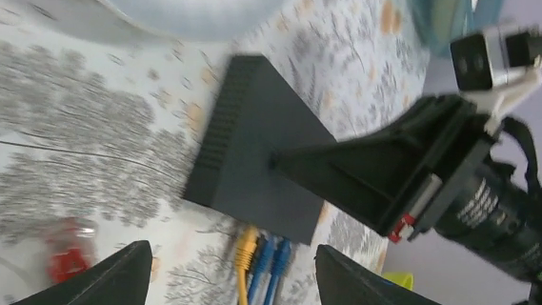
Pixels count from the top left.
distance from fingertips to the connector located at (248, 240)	12.9 cm
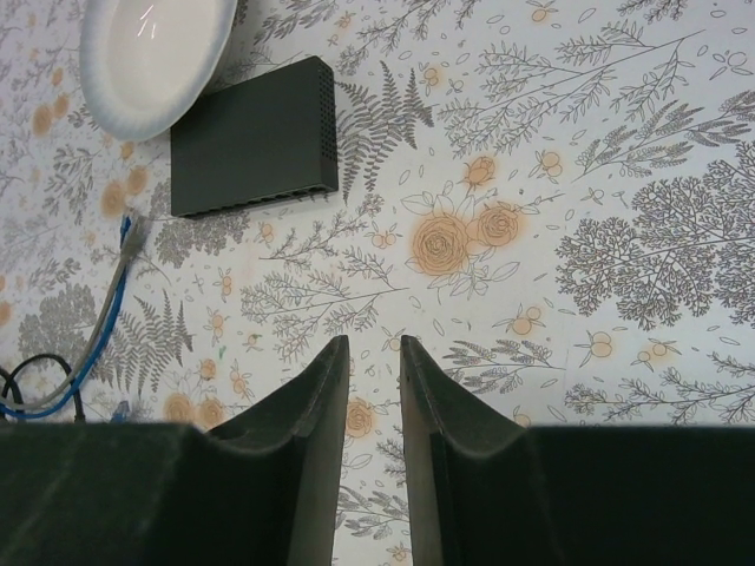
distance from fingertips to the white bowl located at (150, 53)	44.9 cm
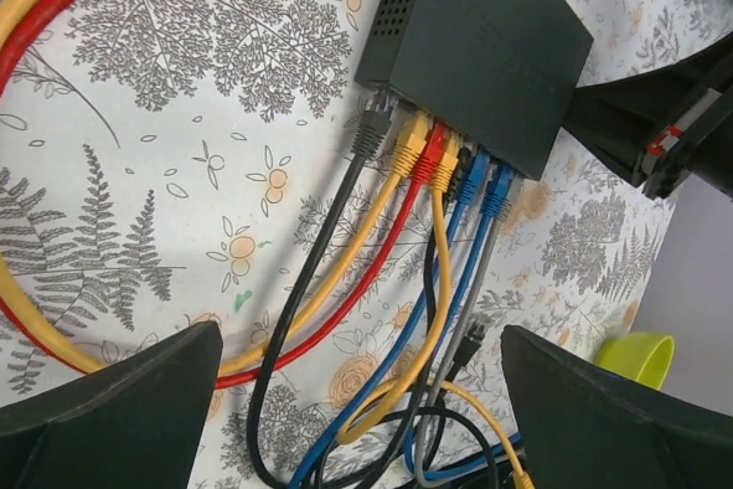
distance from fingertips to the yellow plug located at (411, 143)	13.8 cm
